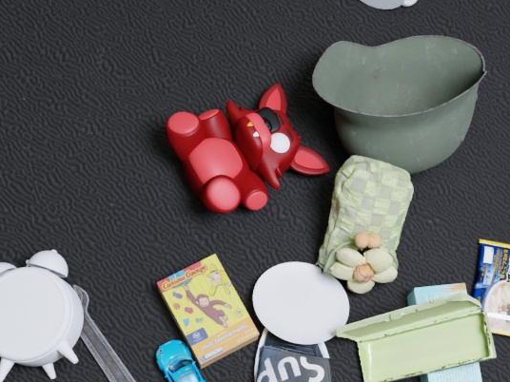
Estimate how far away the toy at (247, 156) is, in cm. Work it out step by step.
Endpoints: (173, 152), (284, 91)
True span: about 17.5 cm
Span in pixels = sqrt((284 - 173)^2 + (152 - 91)^2) = 127 px
Focal length: about 870 px
Depth = focal length * true span / span in pixels = 870 * 17.5 / 127 = 119.9 cm
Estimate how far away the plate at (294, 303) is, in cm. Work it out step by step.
Endpoints: (252, 304), (349, 304)
True span: about 13.4 cm
Span in pixels = 349 - 252 = 97 px
Depth = focal length * true span / span in pixels = 870 * 13.4 / 97 = 120.2 cm
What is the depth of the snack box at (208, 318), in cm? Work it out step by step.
Endpoints: (187, 266), (232, 352)
True span: about 13.3 cm
Span in pixels = sqrt((232 - 187)^2 + (352 - 266)^2) = 97 px
Depth = focal length * true span / span in pixels = 870 * 13.3 / 97 = 119.3 cm
